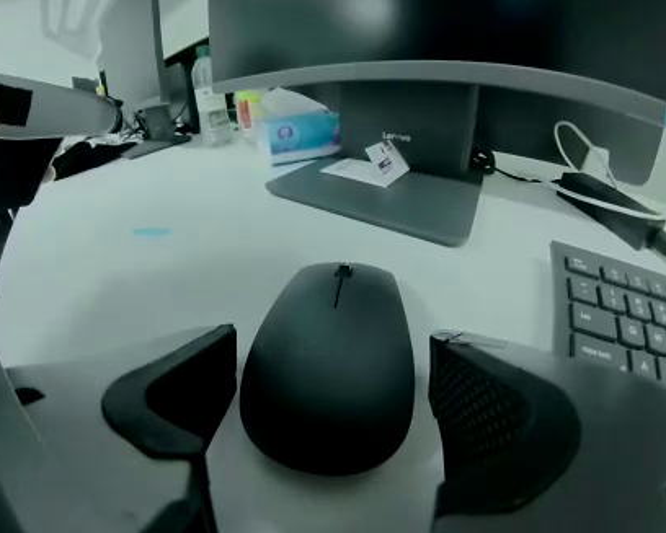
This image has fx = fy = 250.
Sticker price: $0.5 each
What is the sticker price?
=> The sticker price is $0.5 each.
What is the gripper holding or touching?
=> Its jaws are on either side of a black computer mouse, but it isn't clear whether they are touching it.
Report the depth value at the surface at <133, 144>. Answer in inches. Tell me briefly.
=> About 22.1 inches.
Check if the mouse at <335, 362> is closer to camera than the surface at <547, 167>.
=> yep
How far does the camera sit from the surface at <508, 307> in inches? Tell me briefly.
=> Roughly 5.0 inches.
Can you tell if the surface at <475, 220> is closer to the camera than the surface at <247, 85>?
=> yep
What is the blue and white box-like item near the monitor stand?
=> It looks like a pack of tissues.
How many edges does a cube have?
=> 12 edges
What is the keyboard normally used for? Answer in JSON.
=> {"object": "keyboard", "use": "typing on a computer"}
